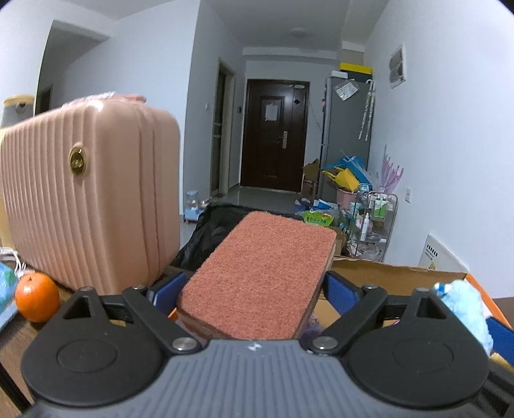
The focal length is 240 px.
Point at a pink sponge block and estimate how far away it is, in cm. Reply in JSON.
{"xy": [257, 288], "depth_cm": 12.7}
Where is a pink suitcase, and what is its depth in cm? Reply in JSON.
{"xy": [90, 171], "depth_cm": 17.8}
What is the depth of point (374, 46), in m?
2.089
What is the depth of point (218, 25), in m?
2.492
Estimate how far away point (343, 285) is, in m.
0.119
